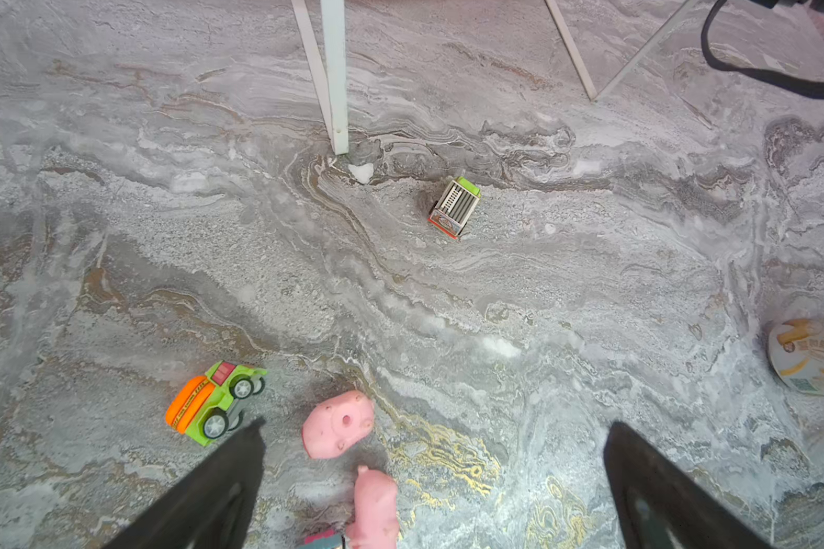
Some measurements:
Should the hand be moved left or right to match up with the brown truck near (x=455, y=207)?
right

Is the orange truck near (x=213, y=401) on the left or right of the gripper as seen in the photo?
left

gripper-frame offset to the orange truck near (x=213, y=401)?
13.2 centimetres to the left / 8.7 centimetres down / 8.6 centimetres forward

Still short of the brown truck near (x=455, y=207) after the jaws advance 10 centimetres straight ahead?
yes

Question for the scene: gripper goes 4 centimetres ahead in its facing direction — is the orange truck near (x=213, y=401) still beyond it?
yes

